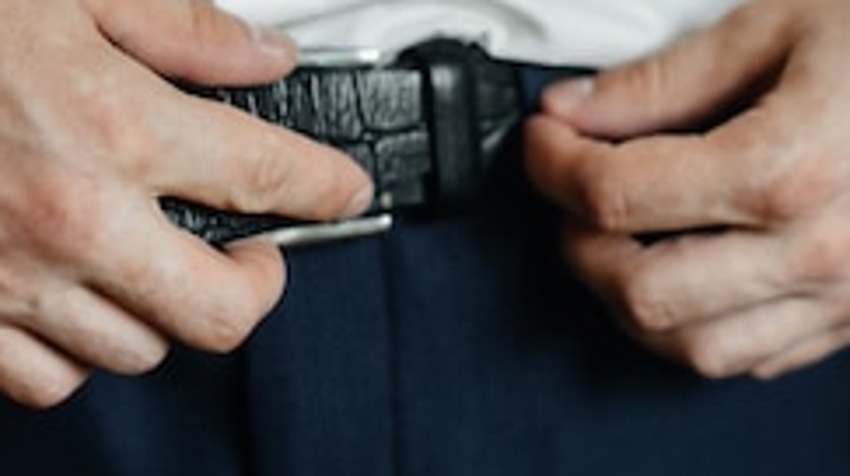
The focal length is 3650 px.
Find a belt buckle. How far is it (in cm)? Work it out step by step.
Pixel: (341, 222)
Edge pixels: (327, 243), (344, 47)
Apparent span = √((344 - 327)² + (243 - 47)²) = 197 px
Physical span ≈ 5.0 cm
Distance from the camera = focal length · physical span / apparent span = 3650 · 5.0 / 197 = 92.6 cm
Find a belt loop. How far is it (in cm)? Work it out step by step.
Pixel: (452, 117)
Edge pixels: (442, 40), (463, 204)
Apparent span = √((463 - 442)² + (204 - 40)²) = 165 px
Physical span ≈ 4.3 cm
Distance from the camera = focal length · physical span / apparent span = 3650 · 4.3 / 165 = 95.1 cm
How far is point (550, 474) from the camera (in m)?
0.968
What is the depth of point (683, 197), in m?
0.904
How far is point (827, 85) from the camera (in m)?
0.915
